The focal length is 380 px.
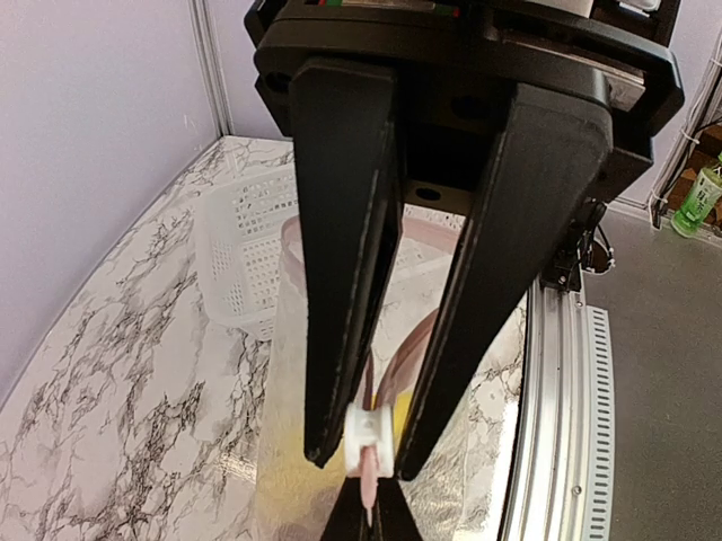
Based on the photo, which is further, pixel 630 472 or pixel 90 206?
pixel 90 206

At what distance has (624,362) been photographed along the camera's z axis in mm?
450

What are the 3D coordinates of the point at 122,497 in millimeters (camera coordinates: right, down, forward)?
(-290, 259, 334)

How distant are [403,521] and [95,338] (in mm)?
590

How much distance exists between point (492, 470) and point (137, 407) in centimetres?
44.0

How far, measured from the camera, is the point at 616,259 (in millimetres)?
577

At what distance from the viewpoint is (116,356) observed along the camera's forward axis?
1.498ft

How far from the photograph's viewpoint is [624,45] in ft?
0.185

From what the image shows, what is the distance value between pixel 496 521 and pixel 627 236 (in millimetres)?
573

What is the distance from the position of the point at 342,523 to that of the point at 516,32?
4.10 inches

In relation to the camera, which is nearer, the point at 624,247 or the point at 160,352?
the point at 160,352

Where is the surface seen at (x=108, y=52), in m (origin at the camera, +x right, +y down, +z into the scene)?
(-0.452, -0.394, 0.477)

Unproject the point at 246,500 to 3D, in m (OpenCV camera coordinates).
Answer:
(-0.131, 0.241, 0.349)

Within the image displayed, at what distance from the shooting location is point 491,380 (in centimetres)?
44.5

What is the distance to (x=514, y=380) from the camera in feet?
1.450

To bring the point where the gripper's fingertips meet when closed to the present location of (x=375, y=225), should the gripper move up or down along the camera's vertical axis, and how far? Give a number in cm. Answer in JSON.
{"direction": "up", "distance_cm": 6.2}

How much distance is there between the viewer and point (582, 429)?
393 millimetres

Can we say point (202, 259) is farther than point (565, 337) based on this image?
No

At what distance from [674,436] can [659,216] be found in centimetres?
49.4

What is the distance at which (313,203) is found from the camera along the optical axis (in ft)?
0.214

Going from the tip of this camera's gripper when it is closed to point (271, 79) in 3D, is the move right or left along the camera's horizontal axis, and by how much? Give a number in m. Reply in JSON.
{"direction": "left", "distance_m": 0.022}

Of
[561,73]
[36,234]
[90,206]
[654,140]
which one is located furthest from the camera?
[654,140]

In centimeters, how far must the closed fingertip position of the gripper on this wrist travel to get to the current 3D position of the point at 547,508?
37.2

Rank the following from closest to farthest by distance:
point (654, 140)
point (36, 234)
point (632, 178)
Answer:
point (632, 178) < point (36, 234) < point (654, 140)

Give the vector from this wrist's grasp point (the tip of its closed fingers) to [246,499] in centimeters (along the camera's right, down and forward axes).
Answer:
(-13.2, 18.6, 25.7)

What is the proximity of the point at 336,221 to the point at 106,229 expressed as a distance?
719 mm

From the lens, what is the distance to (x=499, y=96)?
6.2 centimetres
